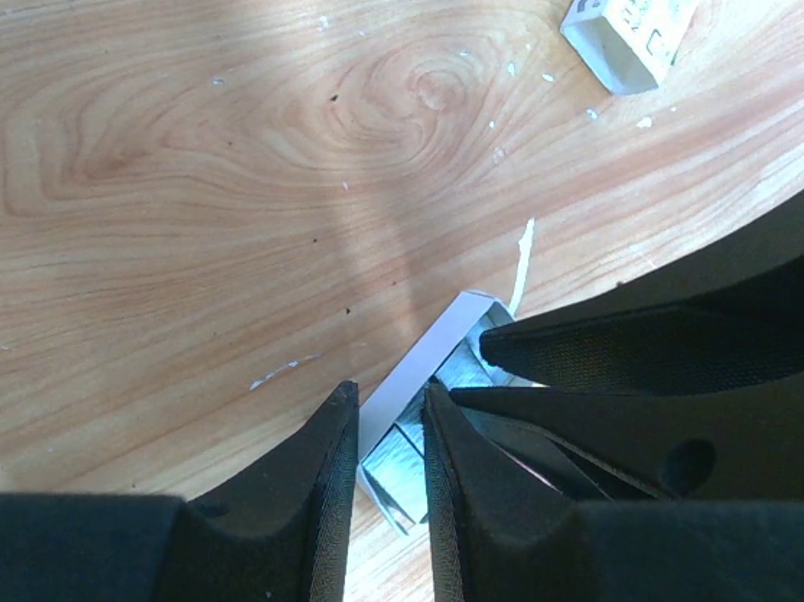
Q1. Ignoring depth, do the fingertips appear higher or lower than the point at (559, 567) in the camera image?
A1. Higher.

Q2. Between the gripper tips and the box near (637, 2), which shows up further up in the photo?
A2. The box near (637, 2).

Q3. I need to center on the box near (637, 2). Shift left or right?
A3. Right.

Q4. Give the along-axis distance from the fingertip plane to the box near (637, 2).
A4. 3.6 in.

